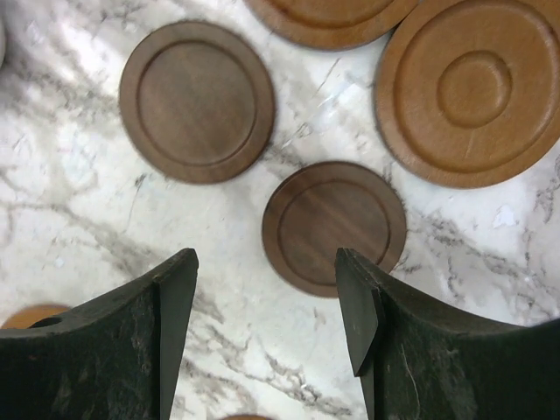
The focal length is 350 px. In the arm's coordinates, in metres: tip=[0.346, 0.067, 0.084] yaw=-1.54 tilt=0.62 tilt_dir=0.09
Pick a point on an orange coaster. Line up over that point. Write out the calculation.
Orange coaster: at (467, 82)
Where the gripper would land: (272, 214)
Offset right in the image ≈ 0.107 m
Offset up in the image ≈ 0.077 m
Image right, in the arm's axes = (cos(yaw), sin(yaw)) = (cos(-1.54), sin(-1.54)) = (0.031, -1.000)
Image up, in the arm's axes = (-sin(yaw), cos(yaw)) = (1.000, 0.031)
Move = offset right × image right + offset up × image up = 0.107 × (0.031, -1.000) + 0.077 × (1.000, 0.031) = (0.080, -0.105) m
New position = tip + move = (0.346, 0.067) + (0.080, -0.105) = (0.426, -0.038) m
Length of the move = √(0.080² + (-0.105)²) = 0.132 m
Lined up to begin with (within 0.02 m)? 0.132 ≥ 0.02, so no
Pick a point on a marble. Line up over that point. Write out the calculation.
Marble: at (90, 218)
Where the gripper would land: (272, 214)
Offset right in the image ≈ -0.119 m
Offset up in the image ≈ -0.006 m
Image right, in the arm's axes = (cos(yaw), sin(yaw)) = (cos(-1.54), sin(-1.54)) = (0.031, -1.000)
Image up, in the arm's axes = (-sin(yaw), cos(yaw)) = (1.000, 0.031)
Move = offset right × image right + offset up × image up = -0.119 × (0.031, -1.000) + (-0.006) × (1.000, 0.031) = (-0.010, 0.119) m
New position = tip + move = (0.346, 0.067) + (-0.010, 0.119) = (0.336, 0.186) m
Length of the move = √((-0.010)² + 0.119²) = 0.119 m
Lined up to begin with (within 0.02 m)? 0.119 ≥ 0.02, so no
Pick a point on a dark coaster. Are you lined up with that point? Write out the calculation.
Dark coaster: at (197, 98)
Where the gripper would land: (272, 214)
Offset right in the image ≈ -0.043 m
Offset up in the image ≈ 0.067 m
Image right, in the arm's axes = (cos(yaw), sin(yaw)) = (cos(-1.54), sin(-1.54)) = (0.031, -1.000)
Image up, in the arm's axes = (-sin(yaw), cos(yaw)) = (1.000, 0.031)
Move = offset right × image right + offset up × image up = -0.043 × (0.031, -1.000) + 0.067 × (1.000, 0.031) = (0.066, 0.045) m
New position = tip + move = (0.346, 0.067) + (0.066, 0.045) = (0.412, 0.112) m
Length of the move = √(0.066² + 0.045²) = 0.080 m
Lined up (within 0.02 m)? 0.080 ≥ 0.02, so no
